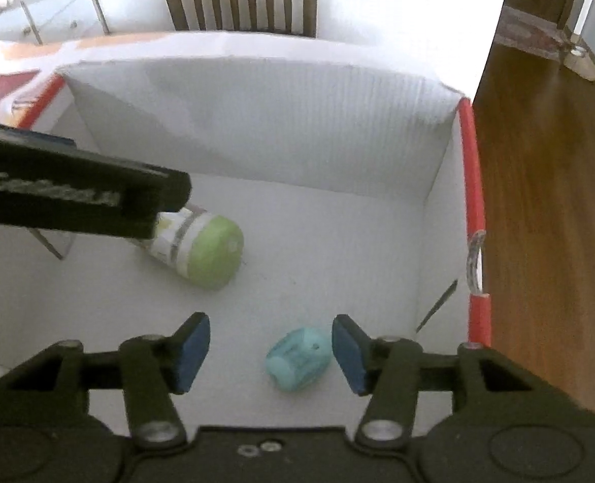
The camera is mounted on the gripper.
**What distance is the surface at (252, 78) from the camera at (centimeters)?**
21.4 cm

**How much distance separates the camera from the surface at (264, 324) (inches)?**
9.3 in

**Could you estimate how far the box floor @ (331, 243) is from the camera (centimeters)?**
26.3 cm

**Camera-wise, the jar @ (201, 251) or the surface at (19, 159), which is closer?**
the surface at (19, 159)

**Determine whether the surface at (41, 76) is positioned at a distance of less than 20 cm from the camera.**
no

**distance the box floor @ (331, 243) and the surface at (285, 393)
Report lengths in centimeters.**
10.7 cm

